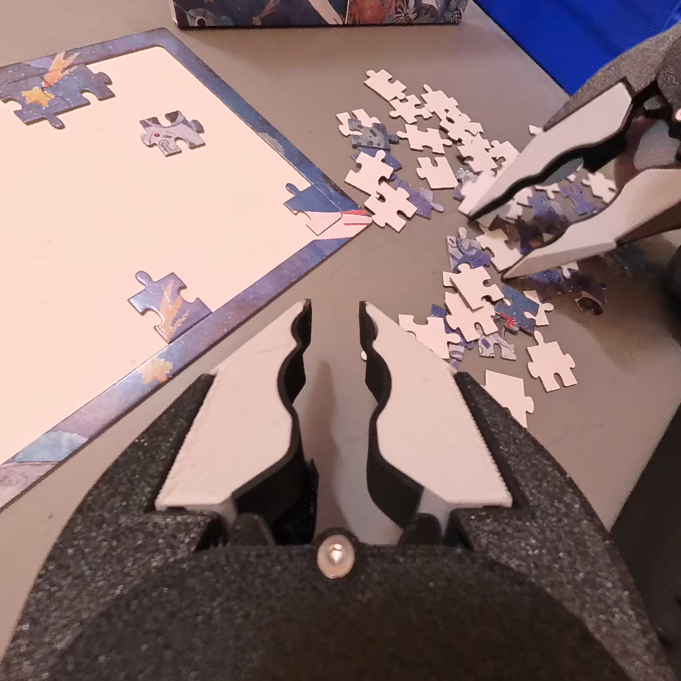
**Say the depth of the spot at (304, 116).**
That's 25.3 cm.

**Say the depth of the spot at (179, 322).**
That's 17.4 cm.

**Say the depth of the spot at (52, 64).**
That's 21.2 cm.

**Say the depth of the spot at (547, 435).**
That's 20.6 cm.

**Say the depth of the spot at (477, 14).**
That's 38.7 cm.

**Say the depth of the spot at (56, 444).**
That's 14.3 cm.

